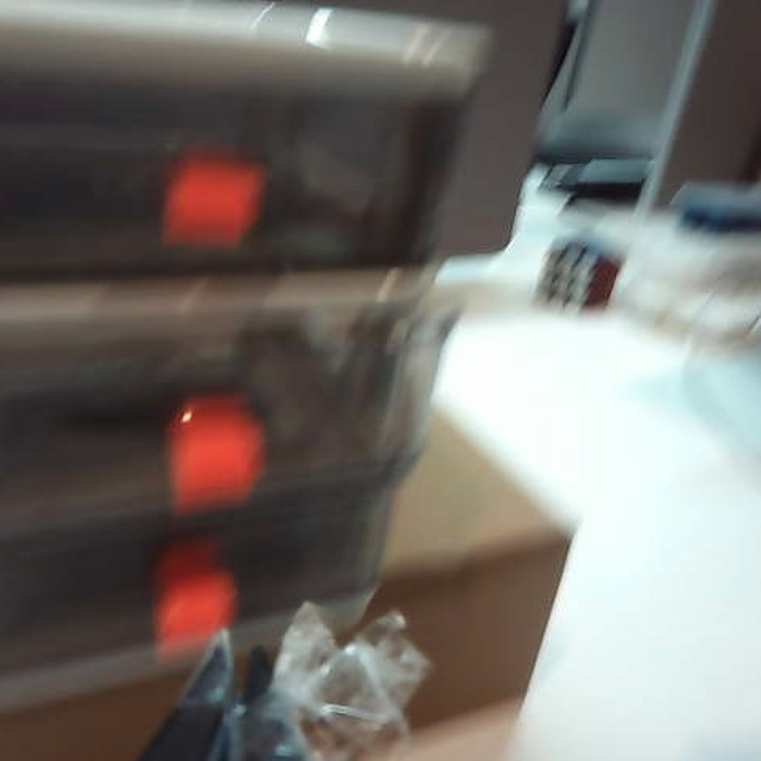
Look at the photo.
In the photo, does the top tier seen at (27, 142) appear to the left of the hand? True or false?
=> True
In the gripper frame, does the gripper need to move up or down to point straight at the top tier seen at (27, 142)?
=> Up
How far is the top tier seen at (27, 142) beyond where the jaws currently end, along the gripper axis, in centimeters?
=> Approximately 7.7 centimeters
